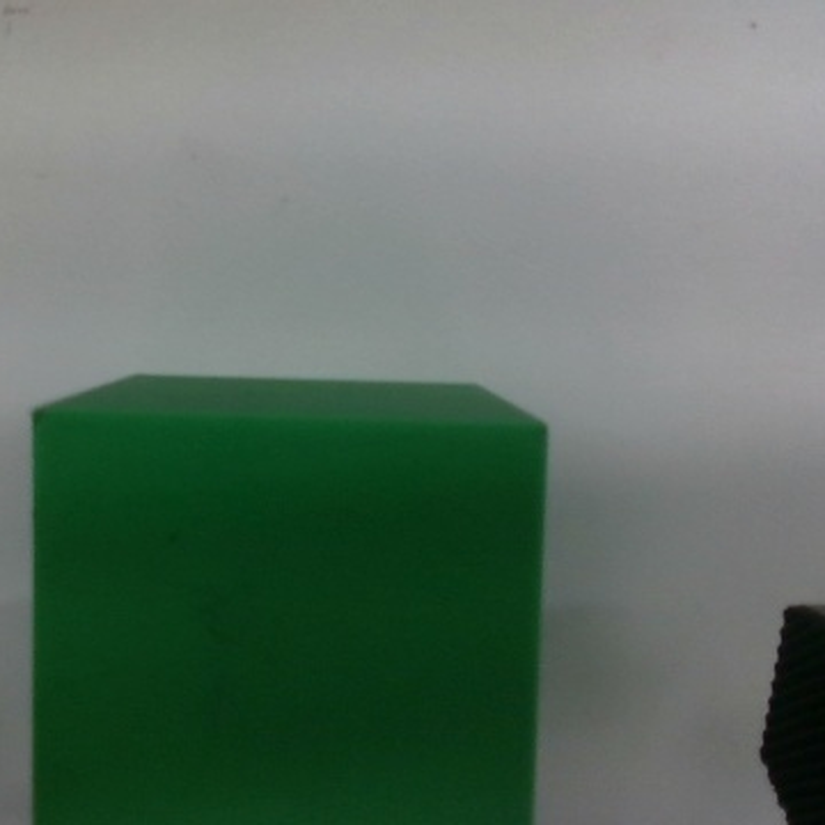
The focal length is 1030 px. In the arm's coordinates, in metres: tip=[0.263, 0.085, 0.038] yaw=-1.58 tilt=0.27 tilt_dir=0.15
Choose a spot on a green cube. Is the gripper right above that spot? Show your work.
Green cube: at (287, 599)
Where the gripper would land: (369, 686)
Gap right in the image ≈ -0.008 m
Gap up in the image ≈ 0.012 m
Image right, in the arm's axes = (cos(yaw), sin(yaw)) = (cos(-1.58), sin(-1.58)) = (-0.009, -1.000)
Image up, in the arm's axes = (-sin(yaw), cos(yaw)) = (1.000, -0.009)
Move = gap right × image right + gap up × image up = -0.008 × (-0.009, -1.000) + 0.012 × (1.000, -0.009) = (0.012, 0.008) m
Goal = tip + move = (0.263, 0.085) + (0.012, 0.008) = (0.275, 0.093) m
Length of the move = √(0.012² + 0.008²) = 0.014 m
Lined up (within 0.02 m)? 0.014 < 0.02, so yes
